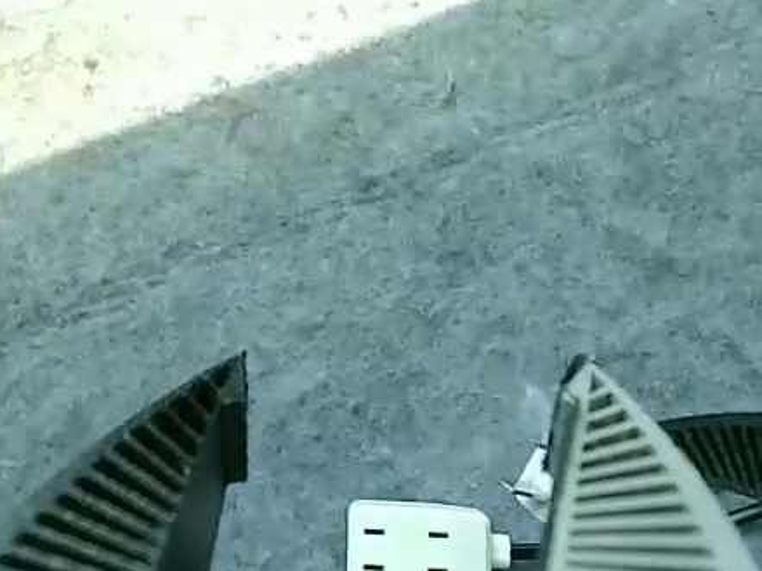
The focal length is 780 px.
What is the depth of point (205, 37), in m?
0.33
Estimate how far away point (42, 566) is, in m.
0.09
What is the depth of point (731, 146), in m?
0.30
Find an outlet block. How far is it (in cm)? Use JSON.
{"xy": [424, 549], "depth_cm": 26.4}
